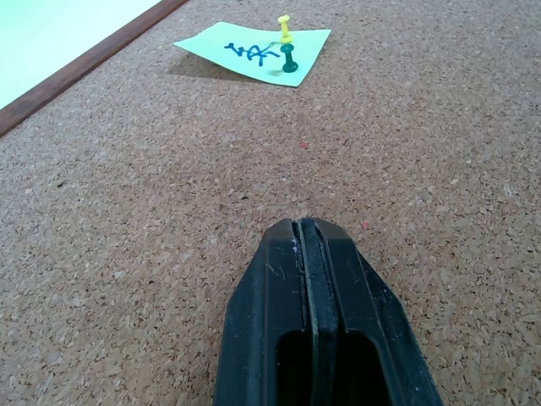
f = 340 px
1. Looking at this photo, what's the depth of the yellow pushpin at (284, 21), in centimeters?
Roughly 19 cm.
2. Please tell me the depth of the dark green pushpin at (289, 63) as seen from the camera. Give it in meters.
Somewhere near 0.17 m.
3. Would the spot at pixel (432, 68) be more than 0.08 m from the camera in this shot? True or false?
True.
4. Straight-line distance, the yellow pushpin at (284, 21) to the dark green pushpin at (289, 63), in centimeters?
Roughly 3 cm in a straight line.
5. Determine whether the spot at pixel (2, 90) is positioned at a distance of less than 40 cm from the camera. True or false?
True.
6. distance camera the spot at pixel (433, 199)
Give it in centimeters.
The spot at pixel (433, 199) sits about 11 cm away.
